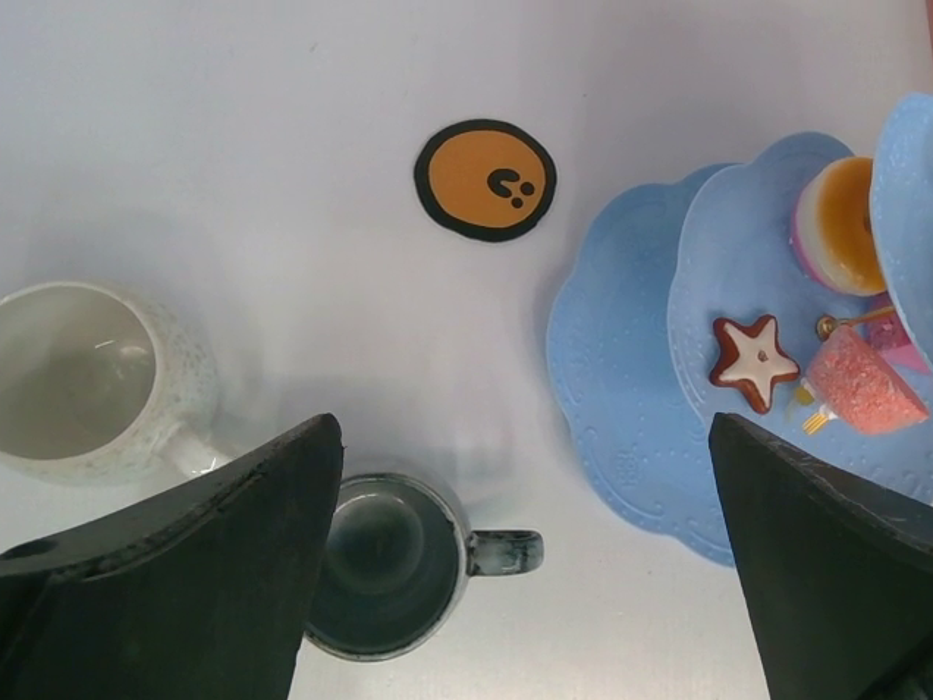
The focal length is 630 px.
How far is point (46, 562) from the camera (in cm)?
6.6
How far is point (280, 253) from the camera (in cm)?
36.5
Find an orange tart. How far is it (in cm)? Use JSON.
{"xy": [842, 223], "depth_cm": 30.2}
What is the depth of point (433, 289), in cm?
38.4
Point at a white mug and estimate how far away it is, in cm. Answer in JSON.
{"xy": [69, 380], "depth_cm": 31.6}
